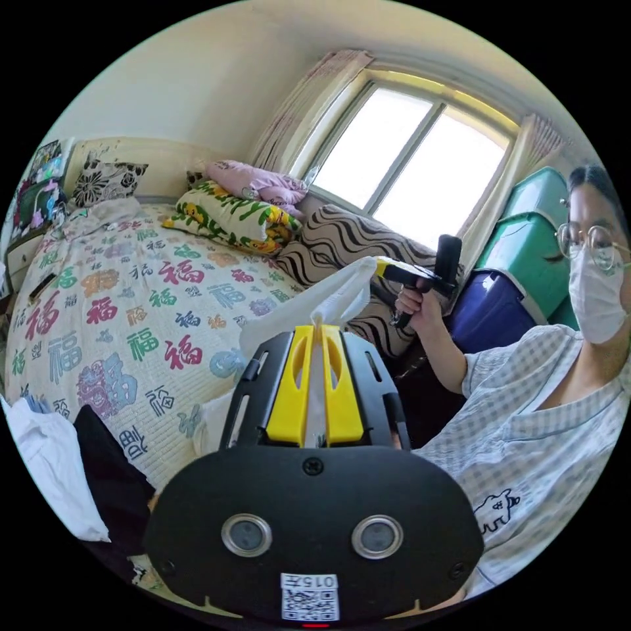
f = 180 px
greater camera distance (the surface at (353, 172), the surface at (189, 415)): The surface at (353, 172)
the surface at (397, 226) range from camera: 128 cm
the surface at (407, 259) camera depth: 87 cm
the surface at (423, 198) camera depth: 112 cm
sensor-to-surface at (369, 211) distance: 131 cm
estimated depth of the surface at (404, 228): 126 cm
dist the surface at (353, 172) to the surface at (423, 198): 63 cm
